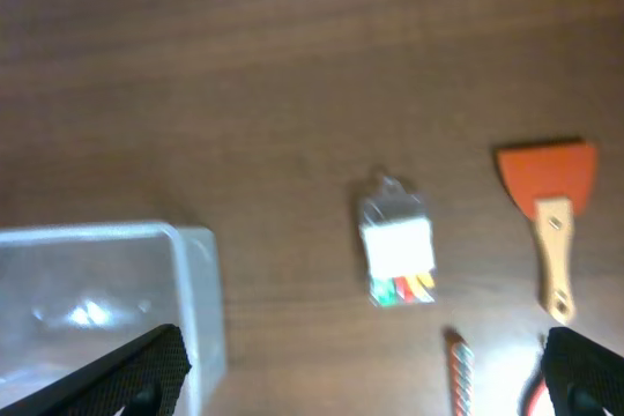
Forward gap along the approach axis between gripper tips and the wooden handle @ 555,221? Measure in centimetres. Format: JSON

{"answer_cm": 27.4}

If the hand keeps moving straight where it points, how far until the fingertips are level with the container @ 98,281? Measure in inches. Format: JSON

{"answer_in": 10.4}

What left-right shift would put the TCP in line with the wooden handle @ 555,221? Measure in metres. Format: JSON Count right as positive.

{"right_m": 0.199}

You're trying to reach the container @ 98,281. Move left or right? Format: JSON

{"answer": "left"}

